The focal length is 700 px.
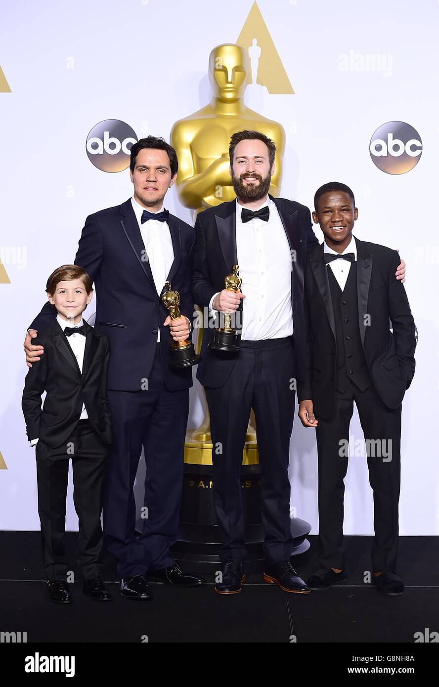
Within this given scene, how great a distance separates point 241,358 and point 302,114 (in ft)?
6.64

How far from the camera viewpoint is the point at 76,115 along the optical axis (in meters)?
4.32

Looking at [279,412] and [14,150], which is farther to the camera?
[14,150]

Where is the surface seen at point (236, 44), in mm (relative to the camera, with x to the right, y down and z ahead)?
(104, -1827, 4254)

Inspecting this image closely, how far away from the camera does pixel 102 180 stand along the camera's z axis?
14.3 ft

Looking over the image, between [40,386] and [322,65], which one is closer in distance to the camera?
[40,386]

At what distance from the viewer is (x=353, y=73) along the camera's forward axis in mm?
4270

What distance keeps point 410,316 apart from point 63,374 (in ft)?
5.01

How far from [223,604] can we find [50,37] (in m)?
3.45

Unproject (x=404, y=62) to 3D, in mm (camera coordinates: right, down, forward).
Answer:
(1131, -1720, 4258)

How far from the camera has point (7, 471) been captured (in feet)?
14.4

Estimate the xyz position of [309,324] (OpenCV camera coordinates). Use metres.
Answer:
(0.40, -0.09, 3.13)

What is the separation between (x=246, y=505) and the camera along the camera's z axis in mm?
3549

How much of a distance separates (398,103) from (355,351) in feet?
6.57

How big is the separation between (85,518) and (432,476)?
2339 millimetres

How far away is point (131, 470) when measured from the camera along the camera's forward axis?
3.09 metres

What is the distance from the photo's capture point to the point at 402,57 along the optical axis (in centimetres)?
426

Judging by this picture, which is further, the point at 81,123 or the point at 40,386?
the point at 81,123

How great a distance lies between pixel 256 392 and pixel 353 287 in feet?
2.06

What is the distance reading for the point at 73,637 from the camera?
2.59 metres

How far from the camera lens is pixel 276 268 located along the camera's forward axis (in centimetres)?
305
